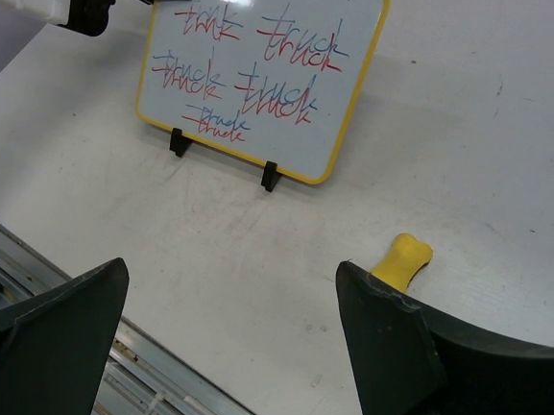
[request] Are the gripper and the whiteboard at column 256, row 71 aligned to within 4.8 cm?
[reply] no
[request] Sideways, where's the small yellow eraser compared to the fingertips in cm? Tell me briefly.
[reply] From here, 17.2 cm to the right.
